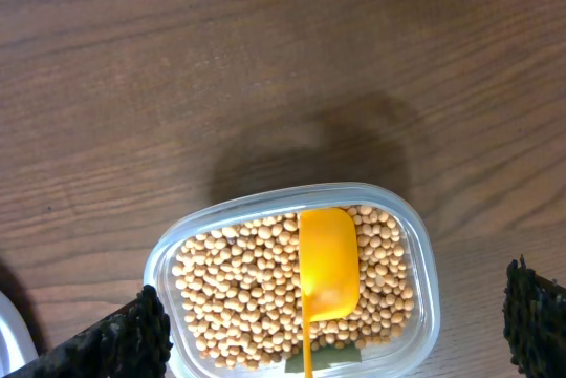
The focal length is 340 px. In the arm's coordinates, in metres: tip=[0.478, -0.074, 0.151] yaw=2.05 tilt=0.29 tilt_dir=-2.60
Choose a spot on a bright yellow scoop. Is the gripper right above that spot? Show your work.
Bright yellow scoop: pixel (329, 248)
Going straight down, the gripper lands at: (326, 225)
Error right in the image: about 0.002 m
Error up in the image: about -0.012 m
Image right, in the arm's axes = (cos(yaw), sin(yaw)) = (cos(2.05), sin(2.05)) = (-0.461, 0.887)
Image up, in the arm's axes = (-sin(yaw), cos(yaw)) = (-0.887, -0.461)
Move = error right * image right + error up * image up = 0.002 * (-0.461, 0.887) + (-0.012) * (-0.887, -0.461) = (0.010, 0.007) m
Target = tip + move = (0.478, -0.074) + (0.010, 0.007) = (0.488, -0.067) m
Length of the move = sqrt(0.010^2 + 0.007^2) = 0.012 m
Lined up (within 0.02 m)? 0.012 < 0.02, so yes
